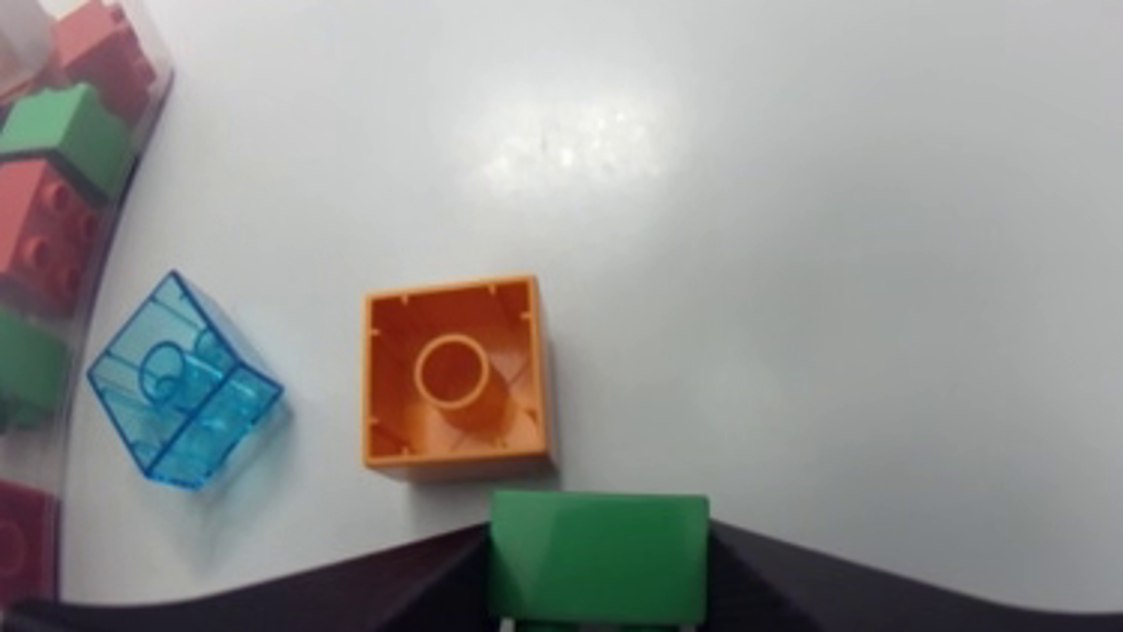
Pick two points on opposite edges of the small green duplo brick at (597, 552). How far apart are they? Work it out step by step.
Actual size ≈ 1.9 cm
Opposite edges: (596, 623), (599, 494)
Size in pixels = √((599 - 596)² + (623 - 494)²) = 129 px
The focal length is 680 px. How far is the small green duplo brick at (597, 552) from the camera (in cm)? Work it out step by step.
Distance = focal length × actual size / size in pixels = 680 × 1.9 / 129 = 10.0 cm
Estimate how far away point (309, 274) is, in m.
0.146
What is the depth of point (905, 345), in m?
0.134
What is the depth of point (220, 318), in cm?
12.6
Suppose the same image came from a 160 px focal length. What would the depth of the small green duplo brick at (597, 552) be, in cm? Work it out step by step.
Distance = focal length × actual size / size in pixels = 160 × 1.9 / 129 = 2.4 cm
